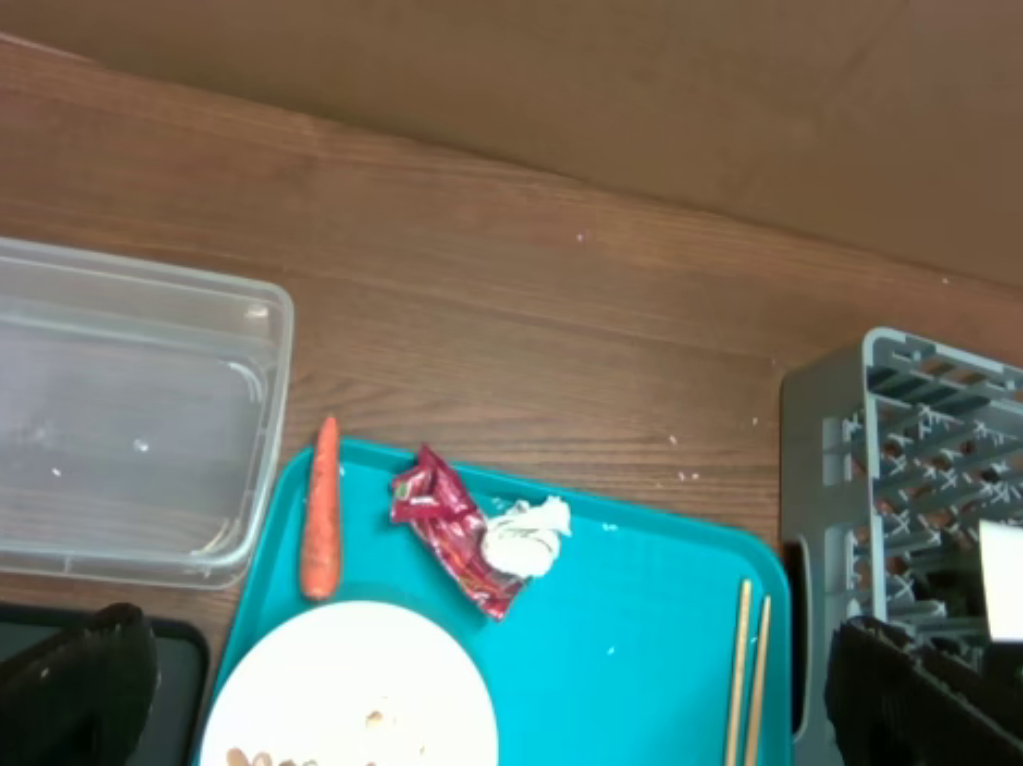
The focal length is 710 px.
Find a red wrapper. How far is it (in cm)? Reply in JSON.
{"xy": [436, 508], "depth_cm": 51.0}
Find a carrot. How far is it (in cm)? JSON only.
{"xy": [321, 562], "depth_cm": 47.9}
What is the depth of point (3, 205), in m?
0.55
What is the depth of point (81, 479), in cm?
48.8
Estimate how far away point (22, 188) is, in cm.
55.7
